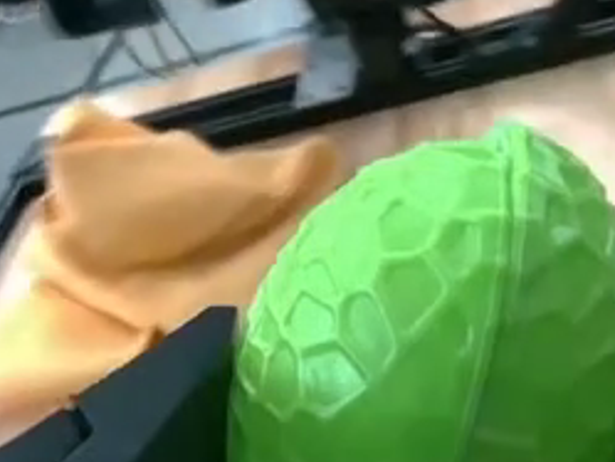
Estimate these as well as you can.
A string stretched from the spot at (287, 319) to the spot at (537, 406) would measure 2.8 cm.
From the spot at (137, 396) to the spot at (223, 342) it is 1.8 cm.
From the camera's viewpoint, the closer of the spot at (77, 352) and the spot at (287, 319) is the spot at (287, 319).
The spot at (537, 406) is at a depth of 8.0 cm.
The spot at (292, 401) sits 8.6 cm from the camera.
A straight line from the spot at (77, 352) to the spot at (292, 401) would be 51.9 cm long.
